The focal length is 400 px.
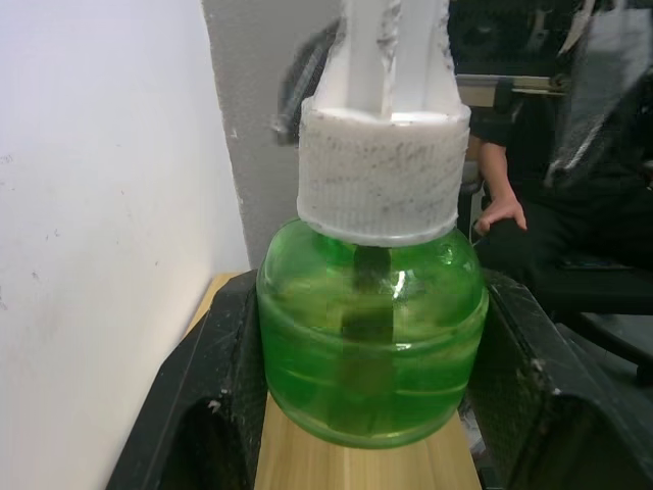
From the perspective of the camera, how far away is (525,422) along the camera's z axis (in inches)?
2.40

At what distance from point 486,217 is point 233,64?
0.599 metres

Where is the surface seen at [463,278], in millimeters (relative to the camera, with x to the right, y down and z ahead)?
(23, 6, 67)

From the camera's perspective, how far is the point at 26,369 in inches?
10.09

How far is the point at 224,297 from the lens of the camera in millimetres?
75

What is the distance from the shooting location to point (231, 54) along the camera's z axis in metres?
0.633

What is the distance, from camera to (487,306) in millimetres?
72

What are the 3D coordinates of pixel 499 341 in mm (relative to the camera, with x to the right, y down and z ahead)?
(30, 17, 69)

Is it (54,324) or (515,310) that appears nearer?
(515,310)

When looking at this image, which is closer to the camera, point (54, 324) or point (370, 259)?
point (370, 259)

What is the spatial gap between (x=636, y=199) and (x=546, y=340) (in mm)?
1044

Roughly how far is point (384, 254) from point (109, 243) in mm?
353

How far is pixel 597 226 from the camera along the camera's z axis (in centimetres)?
90.7

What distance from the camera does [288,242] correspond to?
0.069 meters

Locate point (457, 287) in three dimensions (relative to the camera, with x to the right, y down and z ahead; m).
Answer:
(0.022, 0.007, 0.066)

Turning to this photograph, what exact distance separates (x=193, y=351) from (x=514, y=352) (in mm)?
52

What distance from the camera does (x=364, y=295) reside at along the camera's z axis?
0.063 metres

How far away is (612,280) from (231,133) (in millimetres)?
858

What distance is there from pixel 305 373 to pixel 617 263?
3.499 ft

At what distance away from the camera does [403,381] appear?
6.6cm

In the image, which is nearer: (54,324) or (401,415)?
(401,415)
